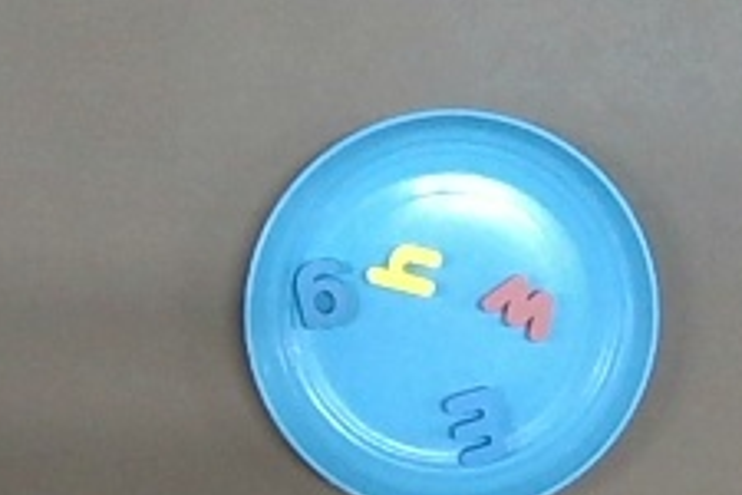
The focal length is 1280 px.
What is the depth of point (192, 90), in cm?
62.3
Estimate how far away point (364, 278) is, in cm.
62.4
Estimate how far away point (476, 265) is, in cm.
62.5
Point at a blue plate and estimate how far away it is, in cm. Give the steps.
Location: (456, 272)
Edge pixels: (245, 315), (657, 315)
Size in the image = 657 - 245 = 412 px
Actual size ≈ 19.6 cm
Depth = focal length * actual size / size in the image = 1280 * 19.6 / 412 = 60.9 cm
